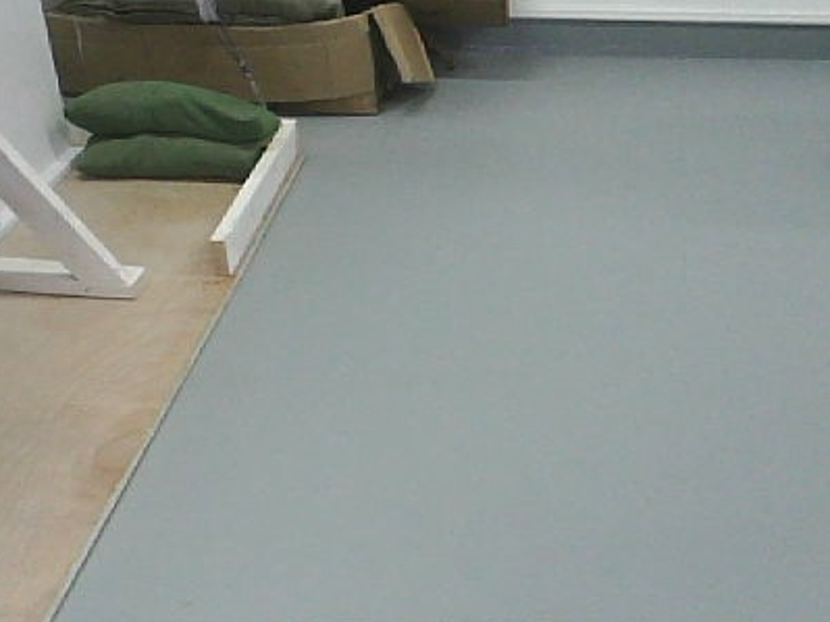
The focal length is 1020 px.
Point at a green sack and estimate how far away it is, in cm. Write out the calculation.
Location: (117, 109)
Edge pixels: (67, 105), (275, 116)
Size in pixels = sqrt((275 - 67)^2 + (116 - 105)^2) = 208 px
Physical size: about 47.4 cm
Depth = focal length * physical size / size in pixels = 1020 * 47.4 / 208 = 232.4 cm
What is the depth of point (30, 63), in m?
2.306
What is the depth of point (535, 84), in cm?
296.2
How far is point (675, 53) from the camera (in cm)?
313.2
